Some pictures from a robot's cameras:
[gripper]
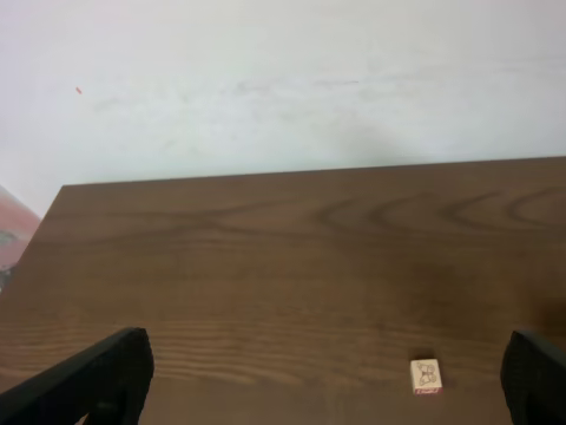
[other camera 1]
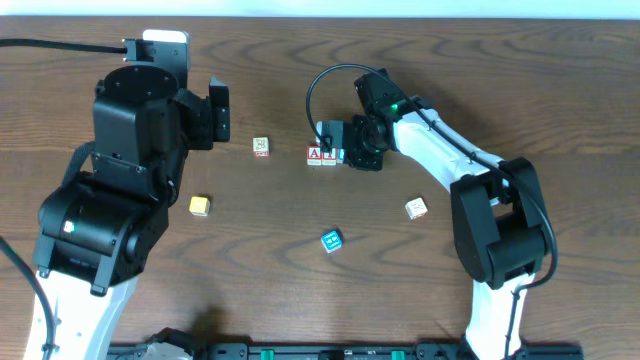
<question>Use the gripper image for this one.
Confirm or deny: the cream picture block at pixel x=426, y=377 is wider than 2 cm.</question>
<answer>Yes</answer>
